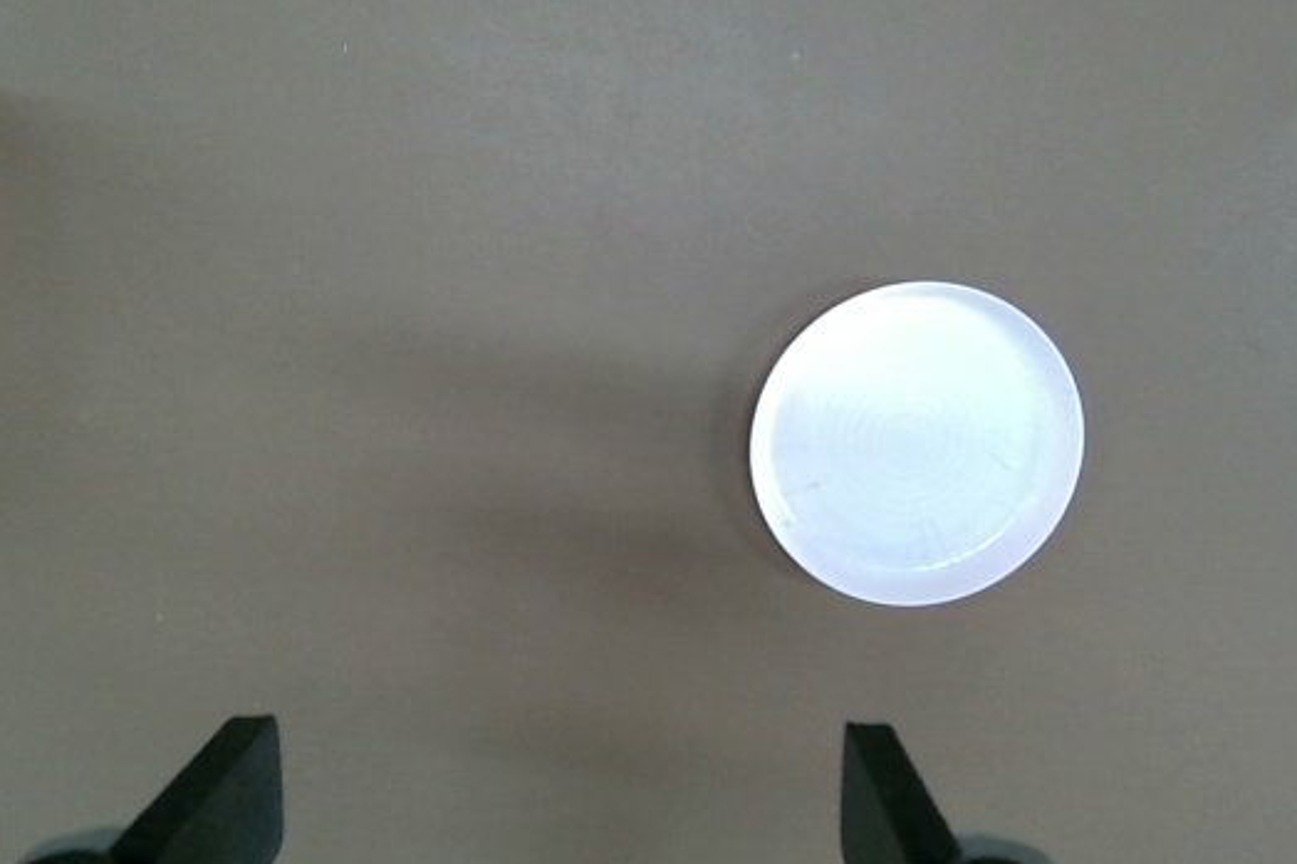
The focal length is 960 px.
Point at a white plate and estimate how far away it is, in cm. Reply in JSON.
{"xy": [917, 436], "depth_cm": 54.5}
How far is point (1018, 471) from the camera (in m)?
0.547
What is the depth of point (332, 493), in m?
0.559
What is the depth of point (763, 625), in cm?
57.2
